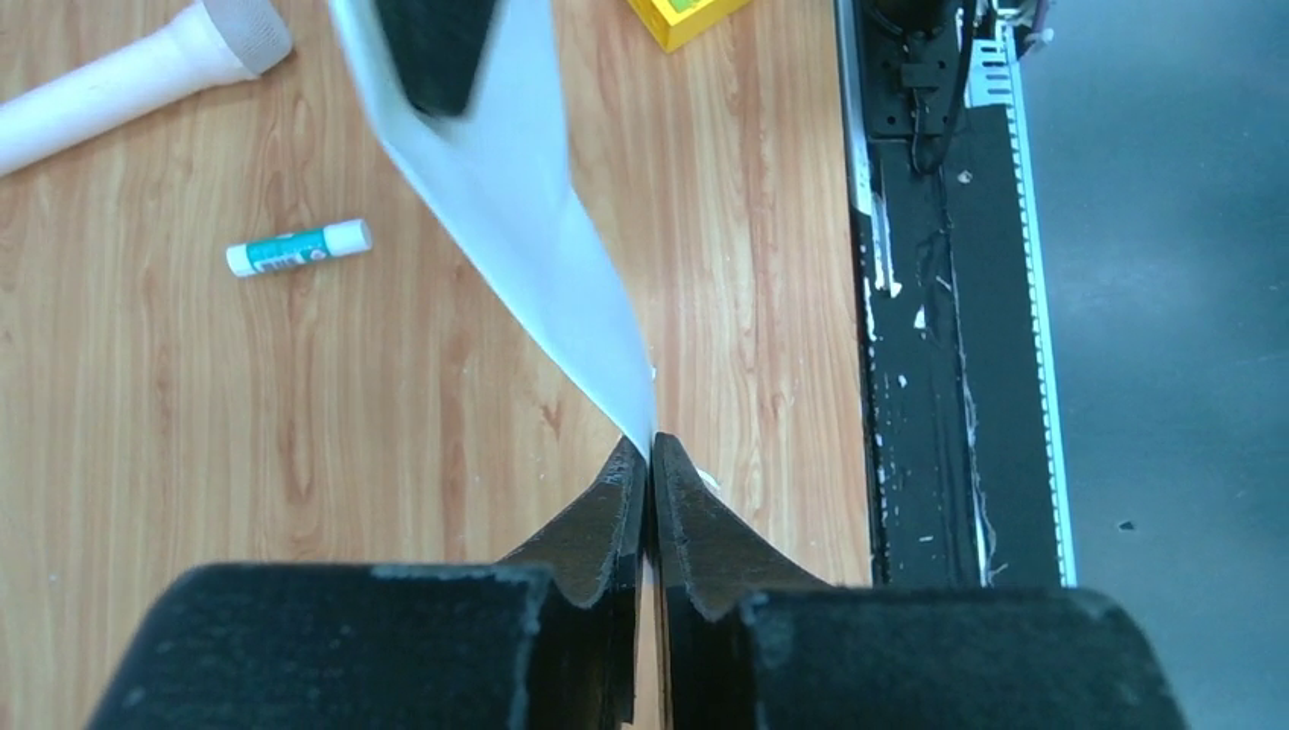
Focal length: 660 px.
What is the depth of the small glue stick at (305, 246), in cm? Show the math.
Real span ≈ 8.5 cm
Opposite edges: (229, 263), (369, 233)
Apparent span = √((369 − 229)² + (263 − 233)²) = 143 px
Depth = focal length × real span ÷ apparent span = 660 × 8.5 ÷ 143 = 39.2 cm
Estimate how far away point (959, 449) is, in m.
0.44
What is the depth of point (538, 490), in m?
0.41
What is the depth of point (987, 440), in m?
0.44
